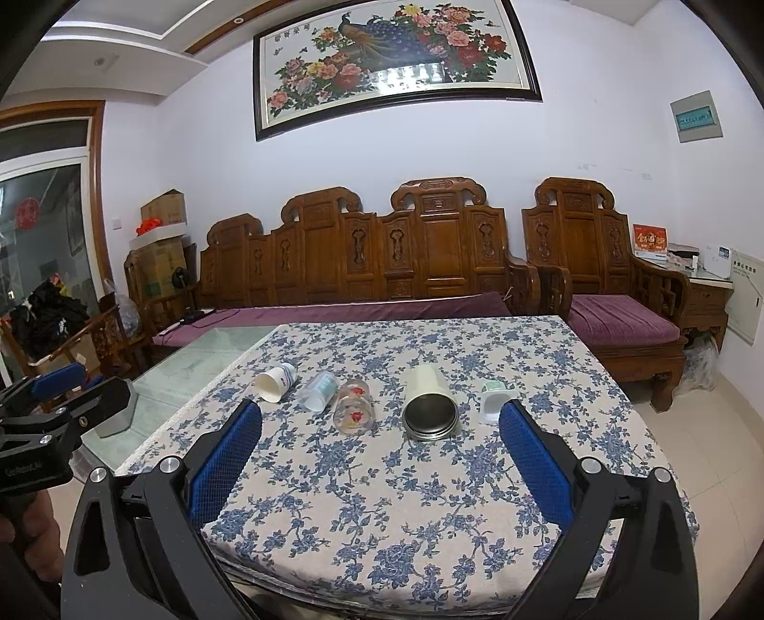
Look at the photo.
<question>Let's figure out how wide the small white cup at (271, 384) is.</question>
<answer>6.1 cm</answer>
<question>Tell me the distance from the viewpoint to the small white cup at (271, 384).</question>
<answer>58.3 cm</answer>
<question>Give the 3D distance separating the steel-lined cup at (430, 414) and the small white cup at (271, 384).</question>
<answer>33.5 cm</answer>
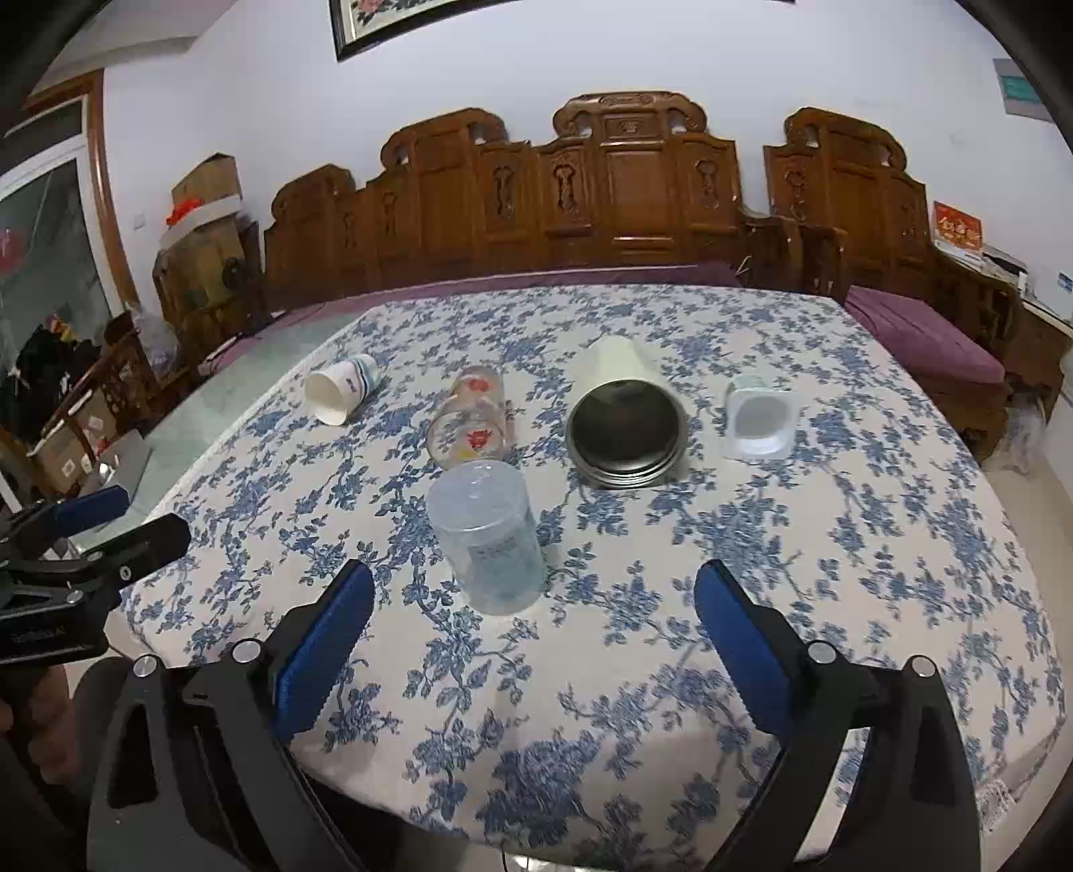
<question>Let's figure out how wide the translucent plastic cup at (478, 504) is.</question>
<answer>5.0 cm</answer>
<question>Tell me the distance from the viewpoint to the translucent plastic cup at (478, 504).</question>
<answer>21.0 cm</answer>
<question>Give the 3D distance separating the translucent plastic cup at (478, 504) and the white paper cup at (336, 389).</question>
<answer>30.8 cm</answer>
